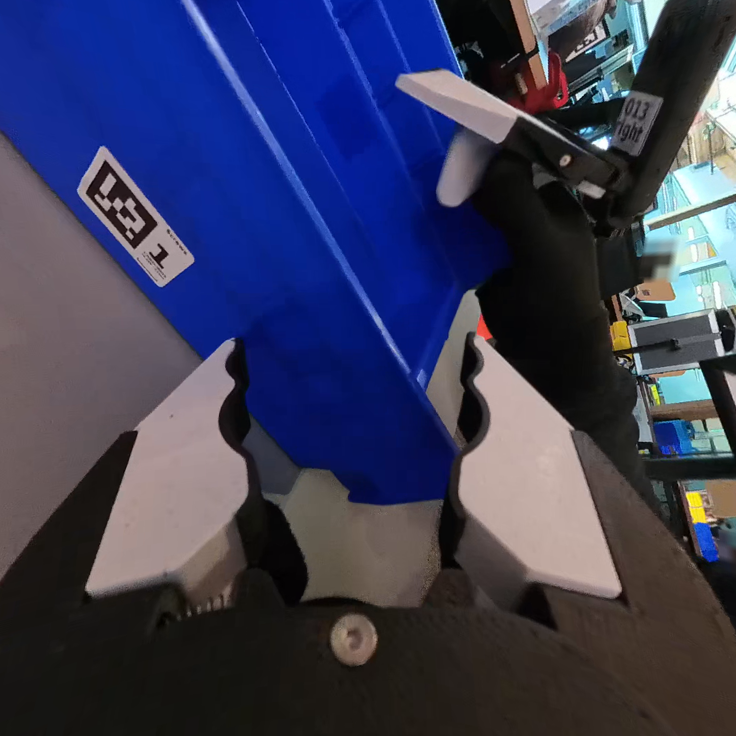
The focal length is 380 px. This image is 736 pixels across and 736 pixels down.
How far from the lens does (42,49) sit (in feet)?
0.338

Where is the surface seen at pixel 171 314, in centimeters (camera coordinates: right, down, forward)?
(-8.2, -2.2, 15.5)

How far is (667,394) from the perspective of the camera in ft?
13.988

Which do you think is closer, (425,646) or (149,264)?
(425,646)

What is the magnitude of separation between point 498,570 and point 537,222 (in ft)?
0.757

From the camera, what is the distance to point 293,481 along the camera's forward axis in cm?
20.0

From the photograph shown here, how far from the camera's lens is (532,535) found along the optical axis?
0.066 m

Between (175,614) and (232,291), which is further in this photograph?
(232,291)

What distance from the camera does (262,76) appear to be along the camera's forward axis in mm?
242

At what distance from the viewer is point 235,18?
0.766 feet

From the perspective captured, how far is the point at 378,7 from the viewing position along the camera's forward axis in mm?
221

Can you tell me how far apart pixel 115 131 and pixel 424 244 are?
0.210 meters

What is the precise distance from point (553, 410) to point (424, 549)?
228 mm

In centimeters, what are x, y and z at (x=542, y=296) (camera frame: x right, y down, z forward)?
(11.8, -4.8, 26.4)

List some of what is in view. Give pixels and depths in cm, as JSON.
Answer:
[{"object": "blue bin", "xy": [216, 128], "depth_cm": 10.0}]

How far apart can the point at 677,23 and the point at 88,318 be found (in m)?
0.333

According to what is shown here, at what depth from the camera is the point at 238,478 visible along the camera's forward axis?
0.245ft
